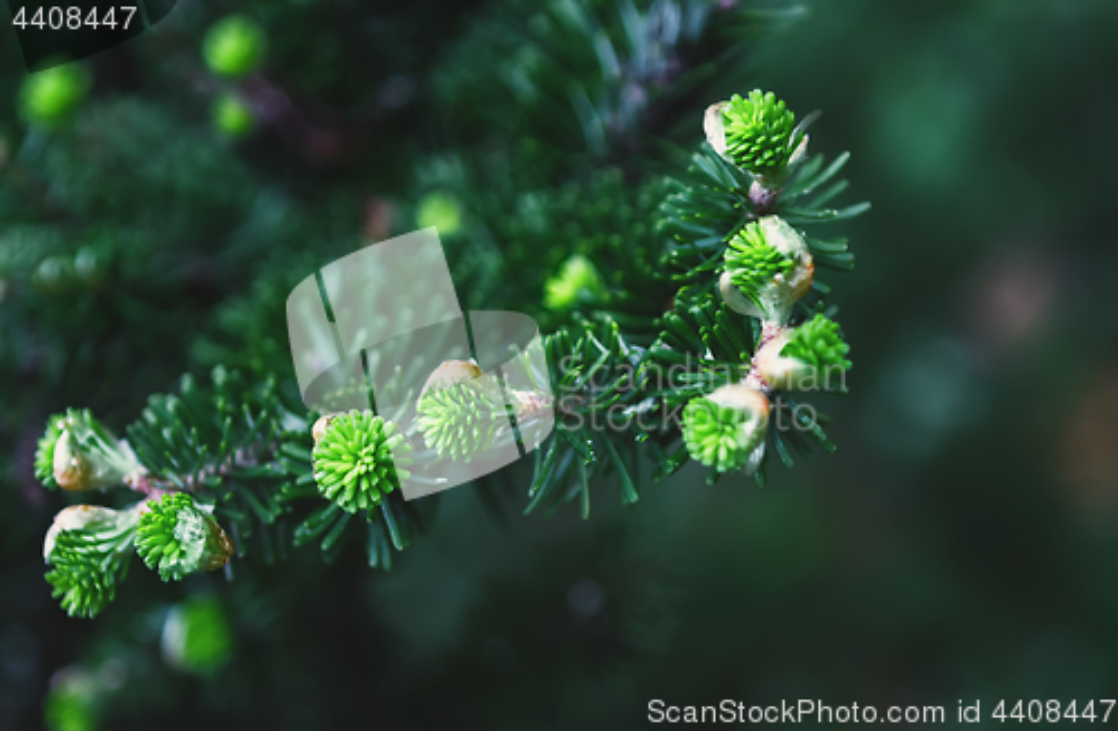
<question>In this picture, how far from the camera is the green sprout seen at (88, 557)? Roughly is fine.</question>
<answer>The green sprout seen at (88, 557) sits about 16 cm away.</answer>
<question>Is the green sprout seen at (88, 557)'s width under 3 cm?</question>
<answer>yes</answer>
